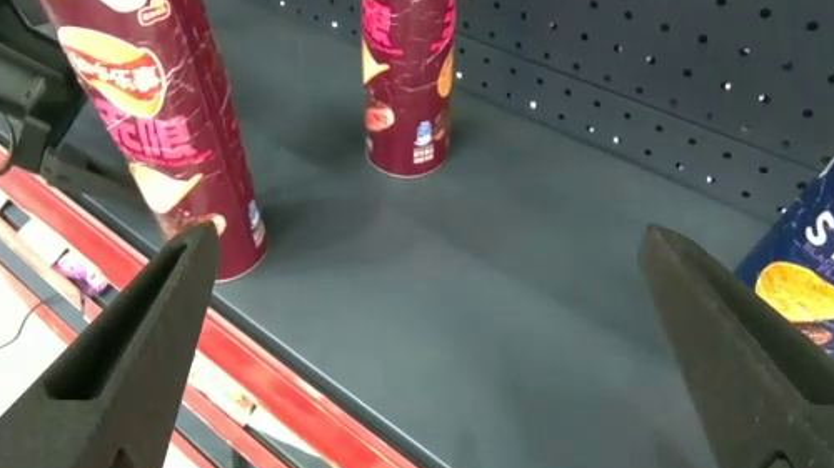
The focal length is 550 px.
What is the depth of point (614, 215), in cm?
40.1
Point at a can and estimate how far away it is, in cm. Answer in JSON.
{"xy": [122, 4], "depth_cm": 19.9}
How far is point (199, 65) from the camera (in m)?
0.237
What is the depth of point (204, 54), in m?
0.238
